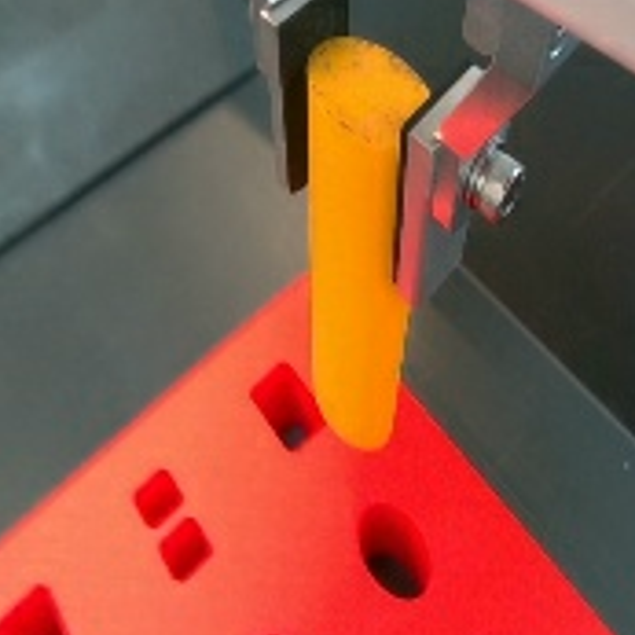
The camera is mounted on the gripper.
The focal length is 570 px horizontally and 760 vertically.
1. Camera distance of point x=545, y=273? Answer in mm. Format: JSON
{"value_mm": 332}
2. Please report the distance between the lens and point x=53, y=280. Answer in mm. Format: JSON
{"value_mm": 405}
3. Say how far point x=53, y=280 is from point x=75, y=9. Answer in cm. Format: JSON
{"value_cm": 16.1}
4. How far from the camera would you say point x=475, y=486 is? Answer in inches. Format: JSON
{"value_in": 10.2}
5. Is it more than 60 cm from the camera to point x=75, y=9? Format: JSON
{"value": false}
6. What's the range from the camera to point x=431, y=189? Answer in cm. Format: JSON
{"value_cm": 11.7}
